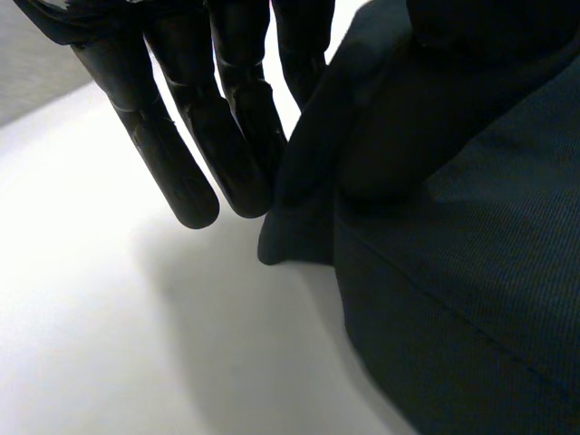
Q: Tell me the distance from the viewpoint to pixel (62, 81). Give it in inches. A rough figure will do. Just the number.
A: 21
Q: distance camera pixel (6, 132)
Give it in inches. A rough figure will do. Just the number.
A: 18
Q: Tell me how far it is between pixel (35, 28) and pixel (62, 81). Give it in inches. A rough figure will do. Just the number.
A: 3
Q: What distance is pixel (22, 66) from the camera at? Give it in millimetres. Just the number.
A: 492
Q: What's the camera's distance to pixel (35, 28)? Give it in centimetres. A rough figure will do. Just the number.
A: 49
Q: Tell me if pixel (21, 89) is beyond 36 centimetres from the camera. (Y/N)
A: Y
